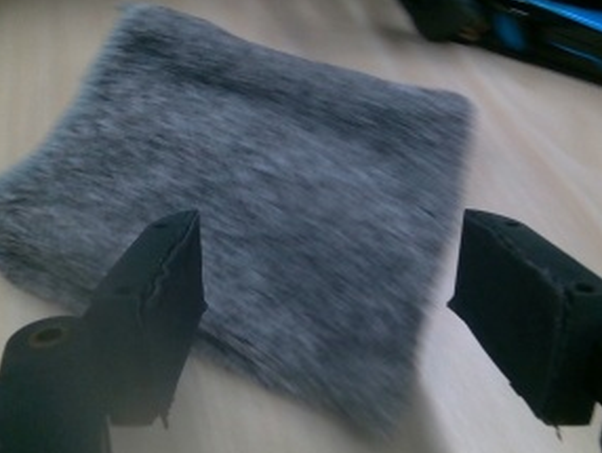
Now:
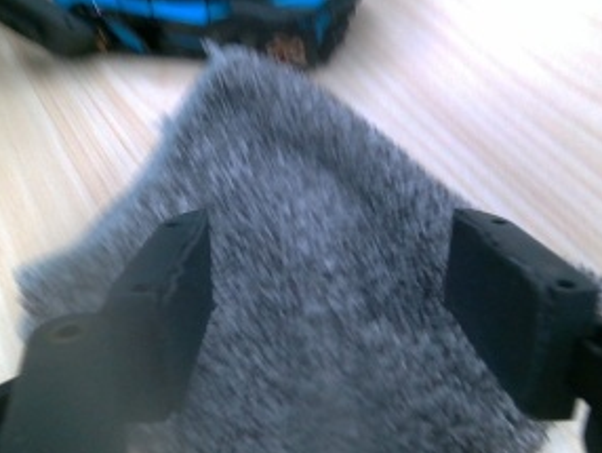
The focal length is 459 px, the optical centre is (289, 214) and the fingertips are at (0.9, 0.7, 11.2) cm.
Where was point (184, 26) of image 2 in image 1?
[588, 35]
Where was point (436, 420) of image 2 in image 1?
out of view
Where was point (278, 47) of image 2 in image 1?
out of view
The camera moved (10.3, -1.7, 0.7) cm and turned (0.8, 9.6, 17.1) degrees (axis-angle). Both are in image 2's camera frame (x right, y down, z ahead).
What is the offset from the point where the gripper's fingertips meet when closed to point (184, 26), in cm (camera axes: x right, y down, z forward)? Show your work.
In image 1: (588, 35)
Lens distortion: small
Corrected for the turn = (588, 35) rotated by (-0.8, -9.6, -17.1) degrees = (431, -7)
Disparity in x = 431 − 184 = 247 px
Pixels from centre = 431 − 289 = 142 px
Depth = (focal length × move right − pixels from centre × move ahead) ÷ disparity = (459 × 10.3 − 142 × 0.7) ÷ 247 = (4727.7 − 99.4) ÷ 247 = 4628.3 ÷ 247 = 18.7 cm
Right of the camera = (x − centre x) × depth ÷ focal length = (184 − 289) × 18.7 ÷ 459 = -4.3 cm
Down from the camera = (y − centre y) × depth ÷ focal length = (26 − 214) × 18.7 ÷ 459 = -7.7 cm
Offset = (right, down, depth) − fingertips = (-4.3, -7.7, 18.7) − (0.9, 0.7, 11.2) = (-5.2, -8.4, 7.5) cm
Would closing now pinch that exact spot? no
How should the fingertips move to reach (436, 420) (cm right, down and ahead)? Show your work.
In image 1: out of view, so can't triangulate
Depth ≈ 10.6 cm
Right of the camera = (x − centre x) × depth ÷ focal length = (436 − 289) × 10.6 ÷ 459 = 3.4 cm
Down from the camera = (y − centre y) × depth ÷ focal length = (420 − 214) × 10.6 ÷ 459 = 4.8 cm
Offset = (right, down, depth) − fingertips = (3.4, 4.8, 10.6) − (0.9, 0.7, 11.2) = (2.5, 4.1, -0.6) cm
Would closing now pinch that exact spot? no
